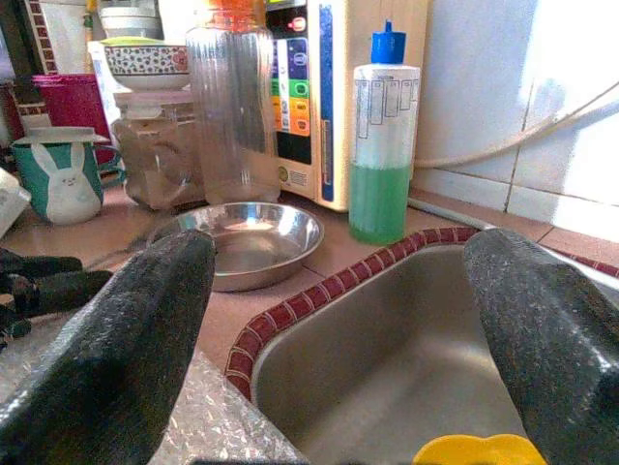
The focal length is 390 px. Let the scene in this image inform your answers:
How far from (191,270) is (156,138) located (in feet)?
1.30

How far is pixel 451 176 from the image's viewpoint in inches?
19.98

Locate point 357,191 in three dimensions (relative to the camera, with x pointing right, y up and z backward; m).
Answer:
(0.048, 0.036, -0.385)

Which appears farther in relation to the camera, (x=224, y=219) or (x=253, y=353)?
(x=224, y=219)

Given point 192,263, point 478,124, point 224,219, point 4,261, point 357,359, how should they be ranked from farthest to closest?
point 478,124 > point 224,219 > point 357,359 > point 4,261 > point 192,263

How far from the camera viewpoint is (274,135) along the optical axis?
45.5 cm

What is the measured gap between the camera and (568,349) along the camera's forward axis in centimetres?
6.2

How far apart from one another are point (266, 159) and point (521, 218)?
306 millimetres

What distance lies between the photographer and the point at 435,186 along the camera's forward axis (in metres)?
0.53

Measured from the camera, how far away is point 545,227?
43.2 centimetres

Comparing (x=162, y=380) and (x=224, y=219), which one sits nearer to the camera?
(x=162, y=380)

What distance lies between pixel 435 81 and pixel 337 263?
284 mm

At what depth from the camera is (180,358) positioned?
0.246 ft

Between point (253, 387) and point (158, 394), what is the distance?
198 millimetres

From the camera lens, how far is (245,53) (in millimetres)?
405

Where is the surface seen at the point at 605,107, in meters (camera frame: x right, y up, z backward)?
(0.288, 0.116, -0.375)

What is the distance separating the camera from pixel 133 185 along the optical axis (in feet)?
1.58

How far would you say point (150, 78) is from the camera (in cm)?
42.7

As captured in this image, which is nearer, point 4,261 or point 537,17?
point 4,261

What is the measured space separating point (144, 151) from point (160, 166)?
0.02 meters

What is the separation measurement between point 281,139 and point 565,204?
32.5 cm

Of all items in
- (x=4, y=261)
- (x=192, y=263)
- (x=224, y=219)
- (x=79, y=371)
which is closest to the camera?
(x=79, y=371)

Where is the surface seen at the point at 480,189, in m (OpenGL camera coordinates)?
(0.214, 0.047, -0.484)
